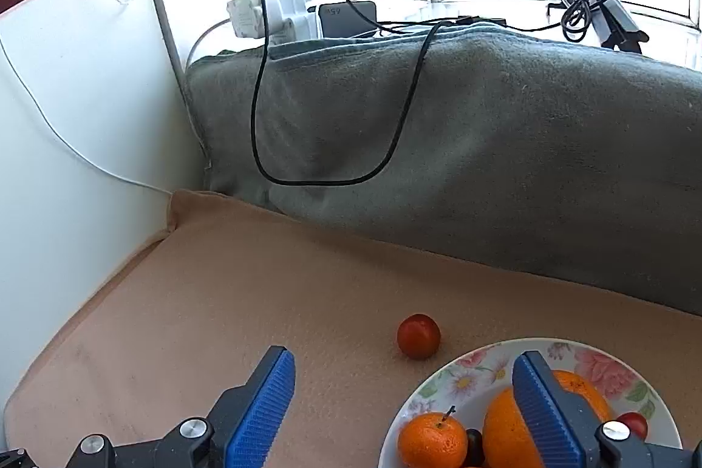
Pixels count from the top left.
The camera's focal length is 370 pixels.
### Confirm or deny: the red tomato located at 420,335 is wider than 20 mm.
Yes

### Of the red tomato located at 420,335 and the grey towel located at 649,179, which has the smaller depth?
The grey towel

